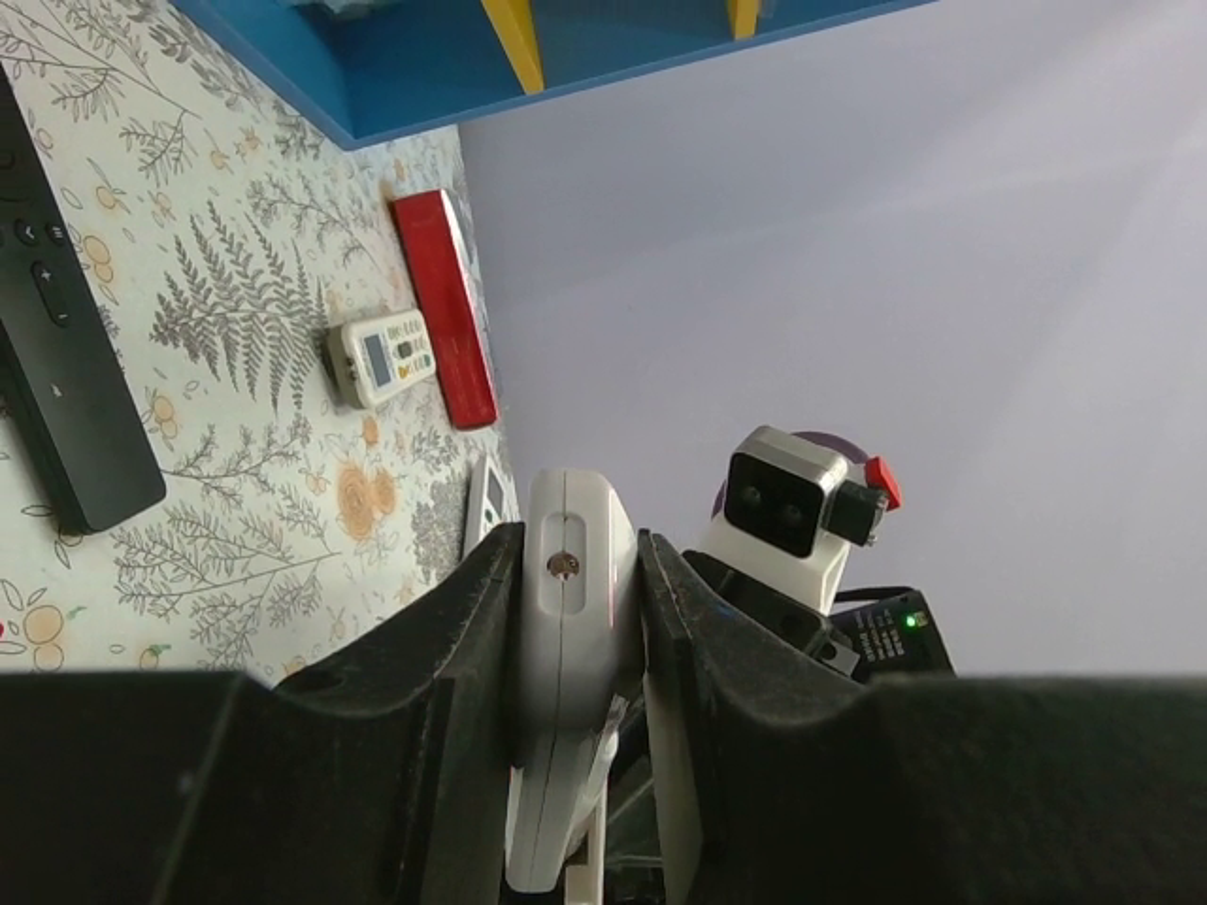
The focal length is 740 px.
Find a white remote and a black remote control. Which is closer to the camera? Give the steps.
White remote: pixel (383, 357), depth ≈ 44.5 cm
Black remote control: pixel (65, 387), depth ≈ 22.1 cm
Depths: 22.1 < 44.5
Answer: black remote control
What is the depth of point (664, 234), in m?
0.832
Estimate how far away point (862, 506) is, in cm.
28.2
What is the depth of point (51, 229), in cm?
22.6
